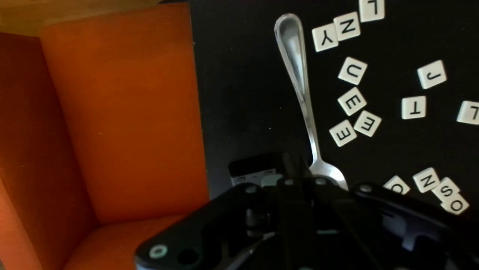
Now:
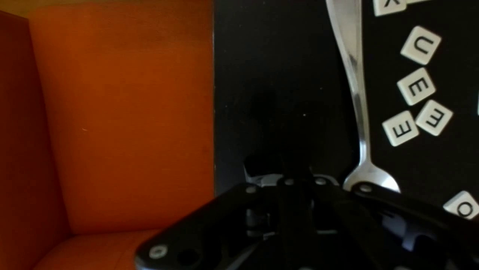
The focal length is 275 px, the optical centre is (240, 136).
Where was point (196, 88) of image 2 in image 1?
[195, 88]
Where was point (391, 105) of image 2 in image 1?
[333, 117]
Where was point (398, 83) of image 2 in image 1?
[338, 100]
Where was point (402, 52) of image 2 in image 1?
[338, 77]
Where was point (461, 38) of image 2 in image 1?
[382, 63]
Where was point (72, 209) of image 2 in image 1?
[96, 202]
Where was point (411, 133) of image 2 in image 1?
[351, 136]
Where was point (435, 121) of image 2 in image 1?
[368, 126]
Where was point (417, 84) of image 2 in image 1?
[351, 99]
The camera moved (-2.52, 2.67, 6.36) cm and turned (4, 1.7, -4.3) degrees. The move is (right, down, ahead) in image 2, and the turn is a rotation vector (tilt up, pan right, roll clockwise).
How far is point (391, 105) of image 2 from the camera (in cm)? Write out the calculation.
In image 1: (333, 117)
Lens distortion: small
Corrected for the turn = (333, 117) rotated by (-4, -1.7, 4.3) degrees = (324, 143)
Shift in x = 324 - 391 = -67 px
Pixels from centre = 324 - 240 = 84 px
Depth = (focal length * move right - pixels from centre * move ahead) / shift = (275 * (-2.52) - 84 * 6.36) / (-67) = (-693 - 534.24) / (-67) = -1227.24 / (-67) = 18.3 cm
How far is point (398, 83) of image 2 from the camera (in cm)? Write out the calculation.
In image 1: (338, 100)
Lens distortion: small
Corrected for the turn = (338, 100) rotated by (-4, -1.7, 4.3) degrees = (330, 127)
Shift in x = 330 - 398 = -68 px
Pixels from centre = 330 - 240 = 90 px
Depth = (focal length * move right - pixels from centre * move ahead) / shift = (275 * (-2.52) - 90 * 6.36) / (-68) = (-693 - 572.4) / (-68) = -1265.4 / (-68) = 18.6 cm
